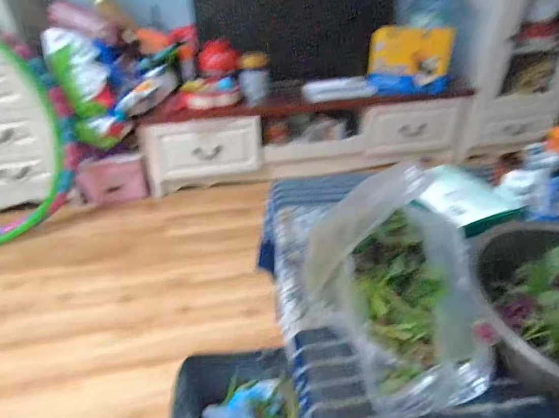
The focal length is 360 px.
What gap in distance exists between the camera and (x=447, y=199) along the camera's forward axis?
2.384 ft

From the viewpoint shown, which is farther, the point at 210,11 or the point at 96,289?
the point at 210,11

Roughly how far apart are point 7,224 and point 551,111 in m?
2.741

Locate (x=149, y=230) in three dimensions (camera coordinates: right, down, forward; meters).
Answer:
(-0.566, 0.094, 1.582)

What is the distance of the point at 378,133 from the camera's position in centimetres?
193.6

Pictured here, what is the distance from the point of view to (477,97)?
1.902 meters

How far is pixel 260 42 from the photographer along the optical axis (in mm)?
1666

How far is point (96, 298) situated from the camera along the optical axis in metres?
1.299

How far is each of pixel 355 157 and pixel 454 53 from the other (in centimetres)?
69.2

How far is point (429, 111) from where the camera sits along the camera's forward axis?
1958 millimetres

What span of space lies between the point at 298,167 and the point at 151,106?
0.779 meters

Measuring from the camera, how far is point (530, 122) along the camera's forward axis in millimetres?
1962

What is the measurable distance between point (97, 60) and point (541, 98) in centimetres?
215.1

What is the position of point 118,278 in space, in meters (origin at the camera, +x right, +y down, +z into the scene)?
(-0.612, 0.264, 1.388)

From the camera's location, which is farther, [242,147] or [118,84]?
[242,147]

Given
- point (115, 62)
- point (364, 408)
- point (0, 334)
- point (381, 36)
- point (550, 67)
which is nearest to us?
point (364, 408)

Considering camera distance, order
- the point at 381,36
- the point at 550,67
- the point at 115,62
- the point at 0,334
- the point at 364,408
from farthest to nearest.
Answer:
the point at 550,67
the point at 381,36
the point at 115,62
the point at 0,334
the point at 364,408

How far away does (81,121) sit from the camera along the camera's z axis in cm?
141.7

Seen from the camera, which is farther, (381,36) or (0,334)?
(381,36)

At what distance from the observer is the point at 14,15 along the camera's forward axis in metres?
1.264

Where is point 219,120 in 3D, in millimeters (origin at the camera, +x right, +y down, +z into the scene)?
(-281, -411, 1700)

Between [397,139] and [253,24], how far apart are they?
964 mm

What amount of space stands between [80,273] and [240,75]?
3.471 feet
